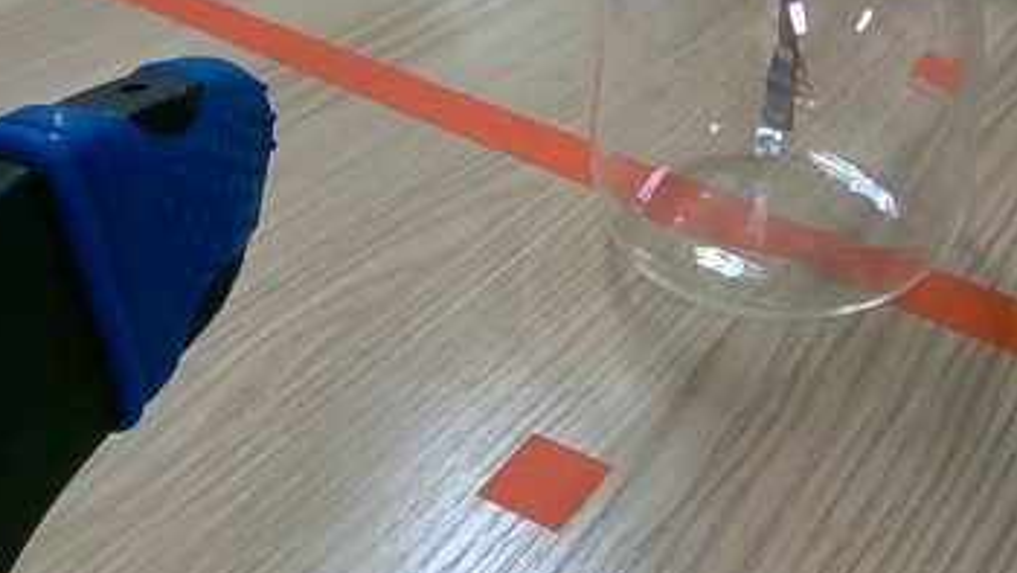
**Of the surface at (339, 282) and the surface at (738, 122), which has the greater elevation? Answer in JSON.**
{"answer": "surface at (738, 122)"}

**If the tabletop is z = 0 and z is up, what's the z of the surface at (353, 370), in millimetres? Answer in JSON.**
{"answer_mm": 0}

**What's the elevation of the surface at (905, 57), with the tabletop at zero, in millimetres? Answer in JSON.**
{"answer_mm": 71}

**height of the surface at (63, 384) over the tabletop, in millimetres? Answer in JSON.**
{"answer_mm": 122}

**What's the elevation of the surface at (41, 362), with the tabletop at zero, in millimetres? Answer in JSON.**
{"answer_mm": 125}

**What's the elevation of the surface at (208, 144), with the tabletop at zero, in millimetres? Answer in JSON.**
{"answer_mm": 128}

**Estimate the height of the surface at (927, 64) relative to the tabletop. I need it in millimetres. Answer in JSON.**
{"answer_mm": 68}

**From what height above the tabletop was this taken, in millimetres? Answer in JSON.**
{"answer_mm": 179}

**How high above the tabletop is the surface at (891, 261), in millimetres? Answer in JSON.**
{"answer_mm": 21}

